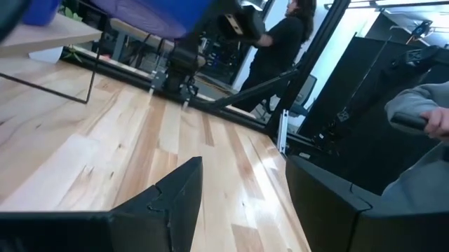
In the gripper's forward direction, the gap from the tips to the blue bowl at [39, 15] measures 21.4 cm.
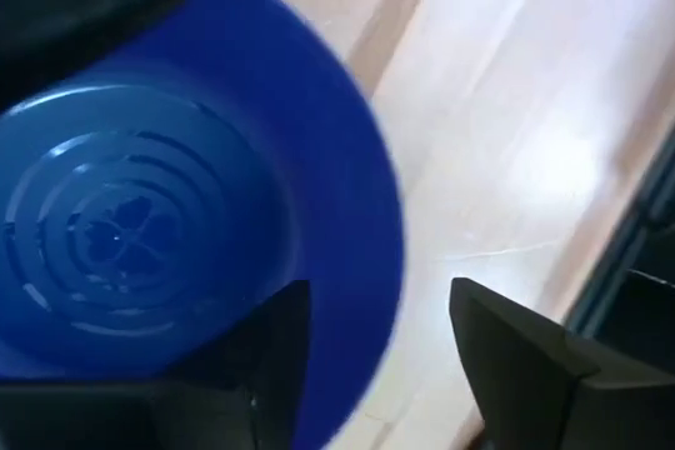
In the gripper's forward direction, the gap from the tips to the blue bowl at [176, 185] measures 1.8 cm.
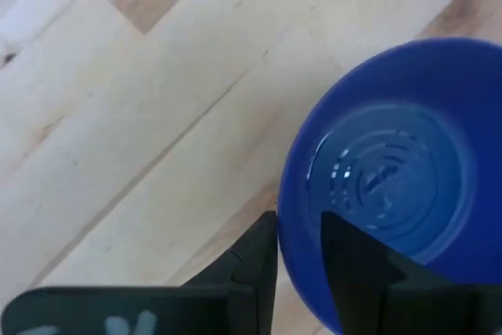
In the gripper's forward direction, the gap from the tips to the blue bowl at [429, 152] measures 3.3 cm.
